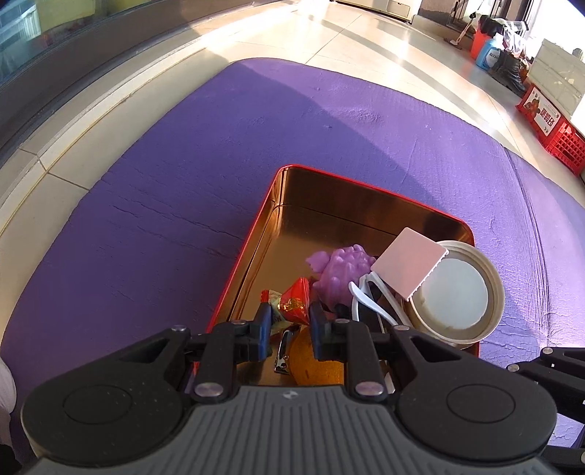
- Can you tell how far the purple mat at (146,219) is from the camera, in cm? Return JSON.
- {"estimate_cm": 25.0}
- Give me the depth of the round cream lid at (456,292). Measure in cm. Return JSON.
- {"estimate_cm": 15.7}
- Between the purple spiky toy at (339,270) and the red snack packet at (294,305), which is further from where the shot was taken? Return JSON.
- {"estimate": "purple spiky toy"}
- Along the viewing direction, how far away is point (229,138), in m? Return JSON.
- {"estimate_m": 0.324}
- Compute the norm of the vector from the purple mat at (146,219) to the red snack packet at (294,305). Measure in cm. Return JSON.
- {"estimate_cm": 19.1}
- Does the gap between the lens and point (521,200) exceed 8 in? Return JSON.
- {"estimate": true}
